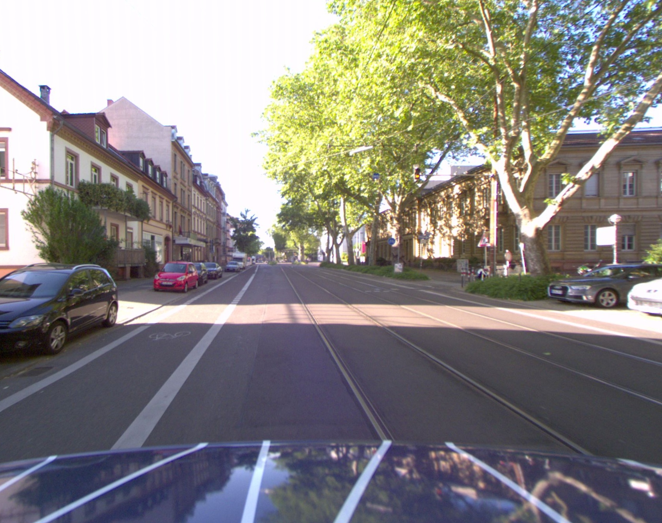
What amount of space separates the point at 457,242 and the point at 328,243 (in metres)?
30.4

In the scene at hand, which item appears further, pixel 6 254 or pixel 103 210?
pixel 103 210

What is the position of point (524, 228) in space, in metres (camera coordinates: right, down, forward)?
(7.73, -1.38, 16.47)

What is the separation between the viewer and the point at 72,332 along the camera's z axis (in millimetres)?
6267

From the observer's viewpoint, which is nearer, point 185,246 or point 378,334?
point 378,334

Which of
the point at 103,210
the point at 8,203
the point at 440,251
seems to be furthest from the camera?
the point at 440,251

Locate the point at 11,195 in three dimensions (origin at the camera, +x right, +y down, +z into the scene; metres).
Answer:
(-14.94, -3.09, 14.29)

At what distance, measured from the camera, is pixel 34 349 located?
16.9ft

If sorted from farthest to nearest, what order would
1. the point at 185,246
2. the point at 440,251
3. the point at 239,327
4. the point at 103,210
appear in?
the point at 440,251, the point at 185,246, the point at 103,210, the point at 239,327

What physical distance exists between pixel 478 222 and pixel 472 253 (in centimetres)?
370

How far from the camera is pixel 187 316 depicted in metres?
10.4

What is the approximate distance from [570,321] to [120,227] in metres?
24.4

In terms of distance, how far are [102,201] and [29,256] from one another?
4.62 meters

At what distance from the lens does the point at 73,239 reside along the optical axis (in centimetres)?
1443

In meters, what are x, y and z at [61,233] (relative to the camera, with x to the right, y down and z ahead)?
(-12.33, -1.30, 14.37)

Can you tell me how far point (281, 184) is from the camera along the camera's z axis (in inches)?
1470

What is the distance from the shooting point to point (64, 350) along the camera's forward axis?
242 inches

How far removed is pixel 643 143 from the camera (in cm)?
3302

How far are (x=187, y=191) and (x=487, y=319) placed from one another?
4119 centimetres

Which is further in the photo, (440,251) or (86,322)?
(440,251)

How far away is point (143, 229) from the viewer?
23.7 m

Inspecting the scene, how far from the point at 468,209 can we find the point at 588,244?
466 inches

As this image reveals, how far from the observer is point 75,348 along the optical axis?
6605 mm
